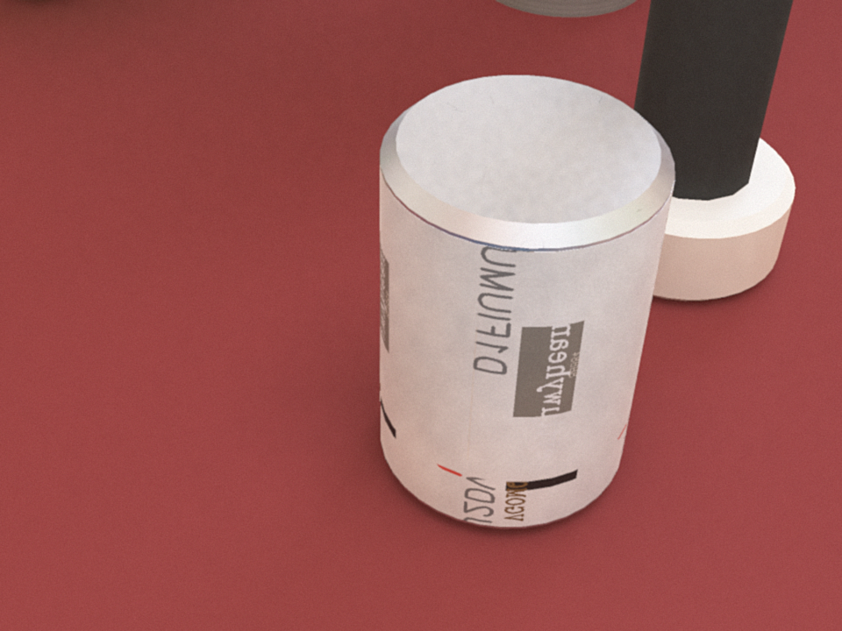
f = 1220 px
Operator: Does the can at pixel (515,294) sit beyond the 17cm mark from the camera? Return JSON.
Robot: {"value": true}
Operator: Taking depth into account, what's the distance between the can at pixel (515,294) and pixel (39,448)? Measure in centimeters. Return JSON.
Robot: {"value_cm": 16.8}
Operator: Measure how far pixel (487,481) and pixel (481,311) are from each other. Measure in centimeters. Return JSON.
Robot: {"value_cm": 6.1}
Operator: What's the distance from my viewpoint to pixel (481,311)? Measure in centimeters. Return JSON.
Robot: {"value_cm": 29.4}
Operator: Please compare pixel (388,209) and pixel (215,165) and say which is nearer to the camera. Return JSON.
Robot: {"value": "pixel (388,209)"}
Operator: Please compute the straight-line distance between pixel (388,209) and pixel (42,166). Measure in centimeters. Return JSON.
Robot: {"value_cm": 23.2}
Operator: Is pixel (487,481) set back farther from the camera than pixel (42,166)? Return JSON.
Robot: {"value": false}
